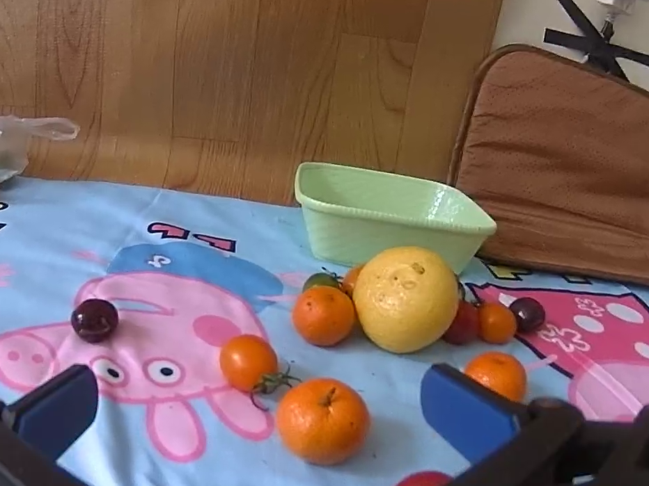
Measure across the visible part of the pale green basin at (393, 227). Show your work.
Real span ≈ 16.0 cm
Edges: (300, 209), (492, 236)
Span in pixels = √((492 - 300)² + (236 - 209)²) = 194 px
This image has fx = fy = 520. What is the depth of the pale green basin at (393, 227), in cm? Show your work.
Distance from the camera = focal length × real span / span in pixels = 520 × 16.0 / 194 = 42.9 cm
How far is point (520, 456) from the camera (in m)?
0.074
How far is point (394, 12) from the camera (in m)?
0.514
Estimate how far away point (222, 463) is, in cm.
22.1
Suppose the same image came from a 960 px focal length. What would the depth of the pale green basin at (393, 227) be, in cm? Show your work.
Distance from the camera = focal length × real span / span in pixels = 960 × 16.0 / 194 = 79.2 cm
